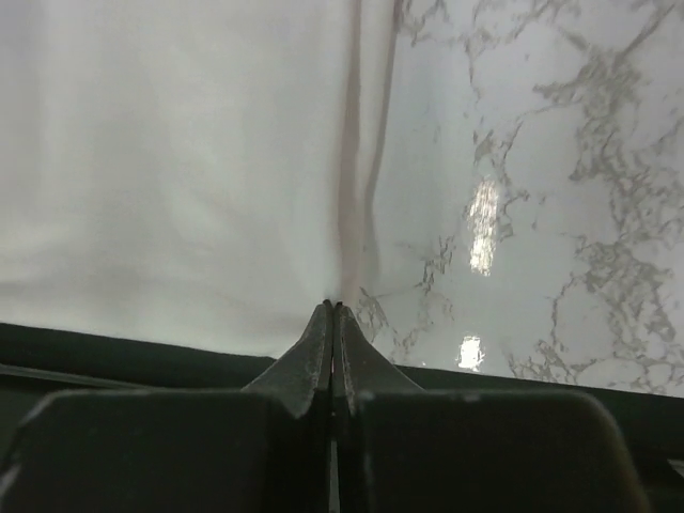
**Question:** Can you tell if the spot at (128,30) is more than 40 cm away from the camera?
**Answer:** No.

